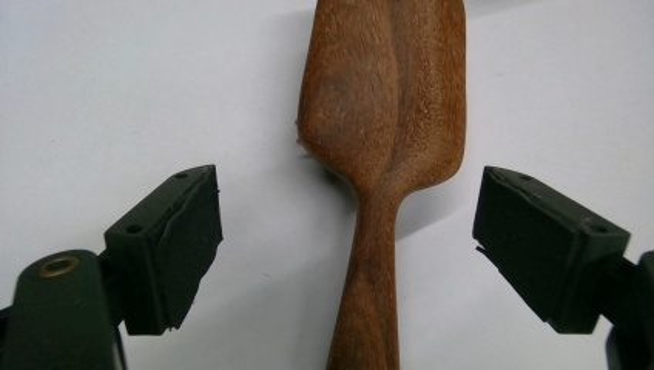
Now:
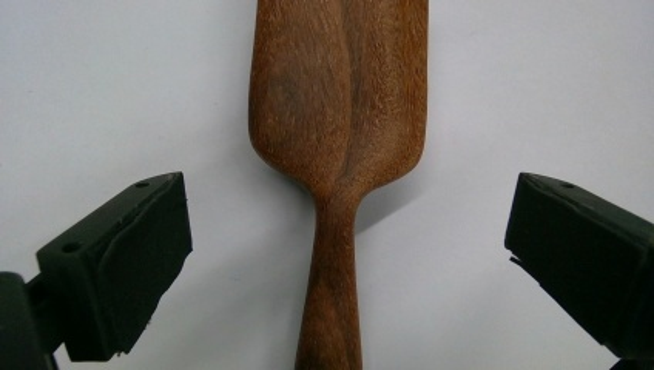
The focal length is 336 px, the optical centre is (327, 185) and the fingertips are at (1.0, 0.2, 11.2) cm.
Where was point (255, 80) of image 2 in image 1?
[308, 80]
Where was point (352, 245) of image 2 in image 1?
[393, 242]
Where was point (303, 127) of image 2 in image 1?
[351, 122]
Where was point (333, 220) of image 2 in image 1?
[376, 213]
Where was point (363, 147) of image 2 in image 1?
[408, 146]
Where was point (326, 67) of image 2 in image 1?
[376, 72]
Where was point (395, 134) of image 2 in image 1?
[438, 138]
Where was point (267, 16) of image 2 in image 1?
[323, 28]
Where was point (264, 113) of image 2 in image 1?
[315, 108]
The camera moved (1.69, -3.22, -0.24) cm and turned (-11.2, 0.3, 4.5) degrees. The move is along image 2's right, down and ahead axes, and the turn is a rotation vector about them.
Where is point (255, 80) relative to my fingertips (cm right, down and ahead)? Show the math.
Same point in image 1: (308, 80)
Lens distortion: small
Without the rotation = (308, 80) rotated by (11.2, -0.3, -4.5) degrees = (293, 4)
Parallax in y = 4 - 80 = -76 px
Pixels from centre = 4 - 185 = -181 px
Depth = (focal length · move down - pixels from centre · move ahead) / parallax = (336 · (-3.22) - (-181) · (-0.24)) / (-76) = (-1081.92 - 43.44) / (-76) = -1125.36 / (-76) = 14.8 cm
Right of the camera = (x - centre x) · depth / focal length = (255 - 327) · 14.8 / 336 = -3.2 cm
Down from the camera = (y - centre y) · depth / focal length = (80 - 185) · 14.8 / 336 = -4.6 cm
From the fingertips = (right, down, depth) - fingertips = (-3.2, -4.6, 14.8) - (1.0, 0.2, 11.2) = (-4.2, -4.8, 3.6) cm
Between the fingers? no
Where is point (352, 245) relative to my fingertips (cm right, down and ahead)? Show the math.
Same point in image 1: (393, 242)
Lens distortion: small
Without the rotation = (393, 242) rotated by (11.2, -0.3, -4.5) degrees = (392, 171)
Parallax in y = 171 - 245 = -74 px
Pixels from centre = 171 - 185 = -14 px
Depth = (focal length · move down - pixels from centre · move ahead) / parallax = (336 · (-3.22) - (-14) · (-0.24)) / (-74) = (-1081.92 - 3.36) / (-74) = -1085.28 / (-74) = 14.7 cm
Right of the camera = (x - centre x) · depth / focal length = (352 - 327) · 14.7 / 336 = 1.1 cm
Down from the camera = (y - centre y) · depth / focal length = (245 - 185) · 14.7 / 336 = 2.6 cm
From the fingertips = (right, down, depth) - fingertips = (1.1, 2.6, 14.7) - (1.0, 0.2, 11.2) = (0.1, 2.4, 3.5) cm
Between the fingers? no
